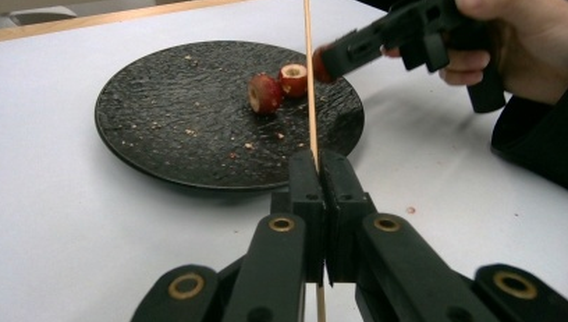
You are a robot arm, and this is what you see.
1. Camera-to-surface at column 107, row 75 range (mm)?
Estimated at 289 mm.
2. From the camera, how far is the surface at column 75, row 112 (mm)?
It's 246 mm away.
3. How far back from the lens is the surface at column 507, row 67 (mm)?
Somewhere near 235 mm.
